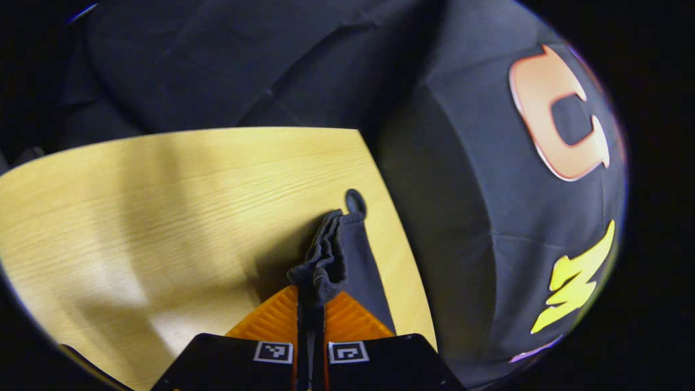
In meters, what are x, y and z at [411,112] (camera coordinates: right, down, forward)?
(0.130, -0.181, 0.378)

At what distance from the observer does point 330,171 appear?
11.74 inches

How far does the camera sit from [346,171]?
13.11 inches

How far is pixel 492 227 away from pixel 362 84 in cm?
42.8

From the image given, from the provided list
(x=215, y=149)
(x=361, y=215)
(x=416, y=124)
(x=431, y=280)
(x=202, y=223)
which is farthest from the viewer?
(x=431, y=280)

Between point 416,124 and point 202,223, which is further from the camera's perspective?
point 416,124

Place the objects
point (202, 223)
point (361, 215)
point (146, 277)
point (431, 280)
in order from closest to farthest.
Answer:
1. point (146, 277)
2. point (202, 223)
3. point (361, 215)
4. point (431, 280)

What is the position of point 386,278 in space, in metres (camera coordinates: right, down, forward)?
(0.066, 0.149, 0.316)

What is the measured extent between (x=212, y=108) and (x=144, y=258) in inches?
20.95

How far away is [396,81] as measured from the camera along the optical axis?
0.369 m

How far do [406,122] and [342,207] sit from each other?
0.797ft

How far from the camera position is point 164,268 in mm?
99

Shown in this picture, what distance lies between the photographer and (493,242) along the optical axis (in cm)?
36.4

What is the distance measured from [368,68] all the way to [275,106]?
0.925 ft

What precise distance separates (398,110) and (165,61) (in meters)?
0.550

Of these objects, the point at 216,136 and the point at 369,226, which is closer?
the point at 216,136

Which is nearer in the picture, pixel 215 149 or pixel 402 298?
pixel 215 149

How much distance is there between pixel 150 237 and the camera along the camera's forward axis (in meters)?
0.099

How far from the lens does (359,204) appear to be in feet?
1.058

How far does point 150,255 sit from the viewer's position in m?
0.094

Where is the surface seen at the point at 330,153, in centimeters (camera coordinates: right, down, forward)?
(-2.5, -7.1, 31.6)

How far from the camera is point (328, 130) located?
33.8cm

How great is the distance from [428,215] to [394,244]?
11.4 centimetres
